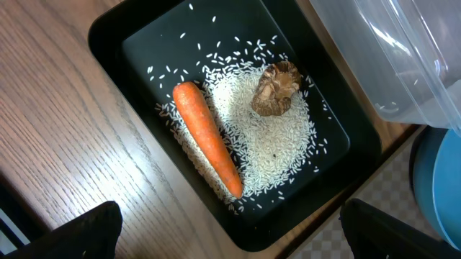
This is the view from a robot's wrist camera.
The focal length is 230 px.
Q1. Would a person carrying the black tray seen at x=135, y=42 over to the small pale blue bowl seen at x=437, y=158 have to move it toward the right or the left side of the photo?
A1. Right.

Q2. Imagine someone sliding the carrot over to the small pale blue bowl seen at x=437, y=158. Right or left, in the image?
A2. Right.

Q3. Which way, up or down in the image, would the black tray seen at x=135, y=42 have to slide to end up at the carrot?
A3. Down.

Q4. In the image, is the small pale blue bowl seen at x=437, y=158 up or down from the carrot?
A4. Down.

